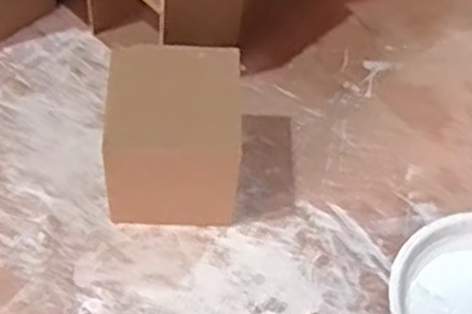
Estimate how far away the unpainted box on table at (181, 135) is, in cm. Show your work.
Edges: (172, 45), (172, 226)
Physical span ≈ 15.4 cm
Apparent span = 226 − 45 = 181 px
Focal length ≈ 730 px
Depth = focal length × physical span / apparent span = 730 × 15.4 / 181 = 62.1 cm
